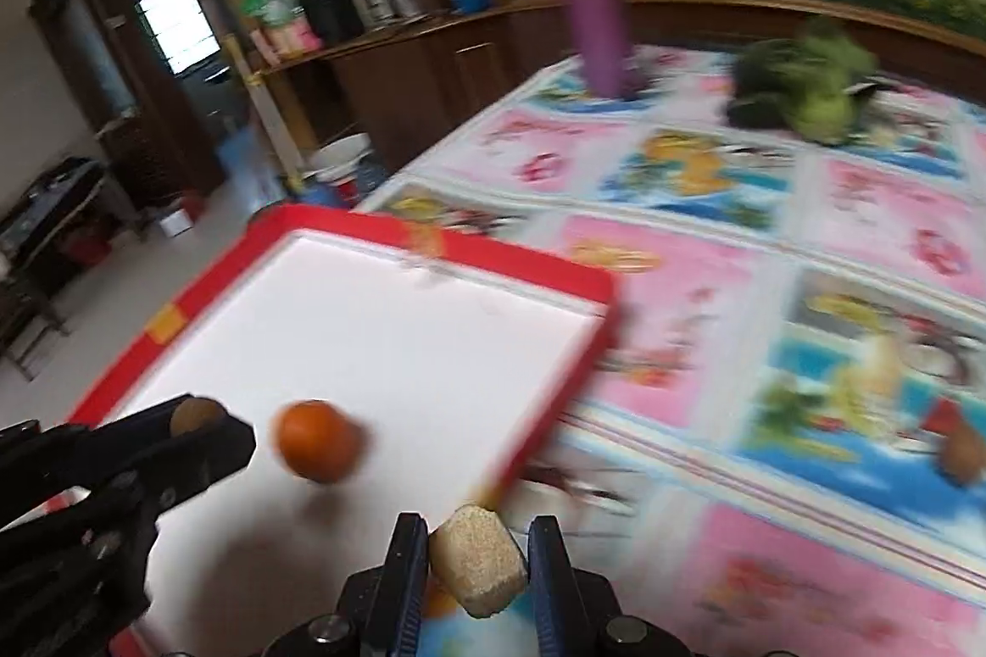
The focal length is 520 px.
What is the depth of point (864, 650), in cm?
11.6
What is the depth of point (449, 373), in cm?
23.6
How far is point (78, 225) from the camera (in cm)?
284.1
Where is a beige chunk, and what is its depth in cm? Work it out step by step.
Location: (476, 557)
Edge pixels: (445, 587), (510, 535)
Apparent size = √((510 − 445)² + (587 − 535)²) = 83 px
Actual size ≈ 1.9 cm
Distance from the camera = focal length × actual size ÷ apparent size = 520 × 1.9 ÷ 83 = 11.9 cm
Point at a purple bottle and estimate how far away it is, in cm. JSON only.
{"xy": [593, 25], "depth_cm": 37.5}
